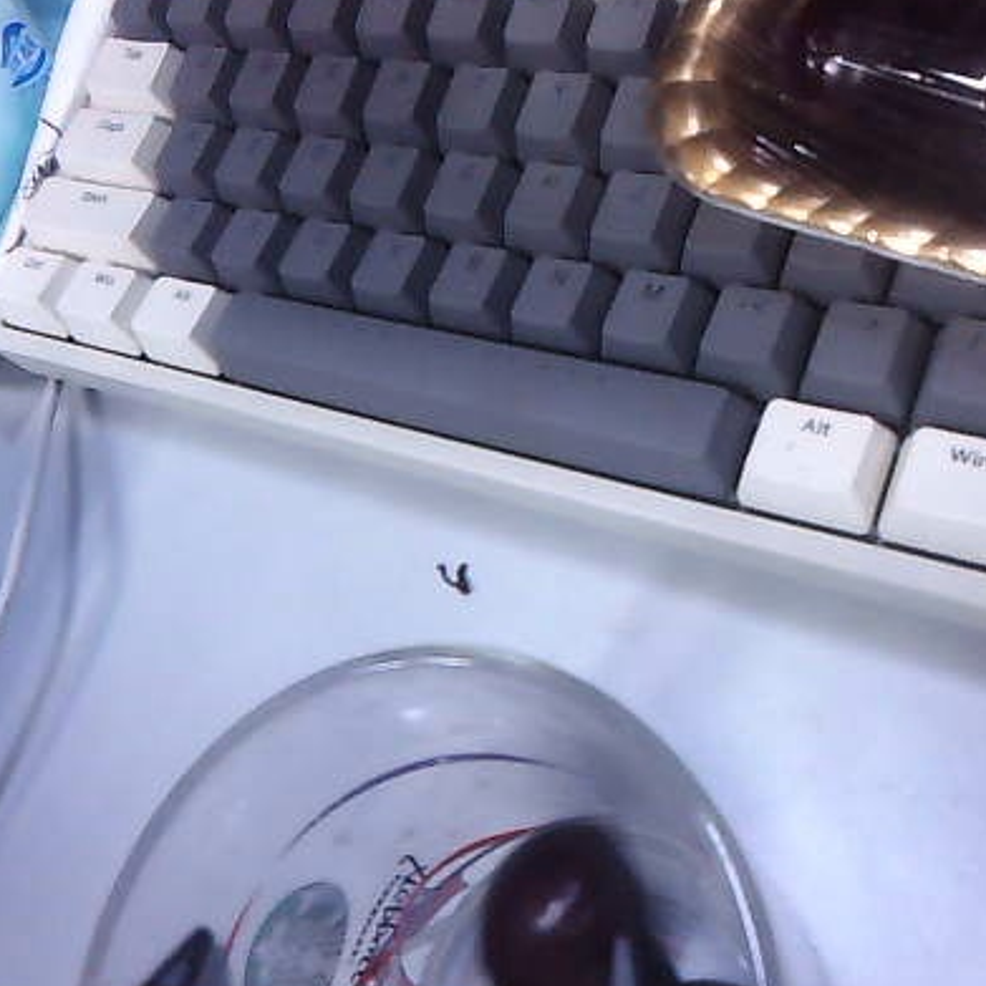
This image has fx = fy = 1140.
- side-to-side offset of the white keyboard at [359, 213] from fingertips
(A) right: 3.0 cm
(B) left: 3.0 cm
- (B)
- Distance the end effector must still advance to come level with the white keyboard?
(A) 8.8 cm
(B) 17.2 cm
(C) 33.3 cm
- (B)
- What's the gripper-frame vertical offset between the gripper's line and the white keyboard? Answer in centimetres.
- up: 0.5 cm
